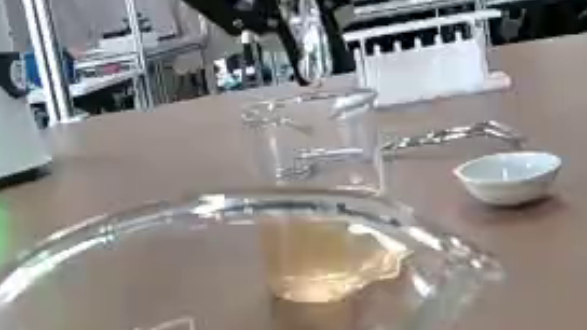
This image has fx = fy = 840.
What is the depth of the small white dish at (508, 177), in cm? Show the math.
Physical size ≈ 6.1 cm
Edge pixels: (458, 179), (555, 179)
Apparent size = 555 - 458 = 97 px
Depth = focal length · physical size / apparent size = 840 · 6.1 / 97 = 52.8 cm
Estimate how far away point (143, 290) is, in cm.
13.1
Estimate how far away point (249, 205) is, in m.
0.14
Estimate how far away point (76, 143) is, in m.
1.24
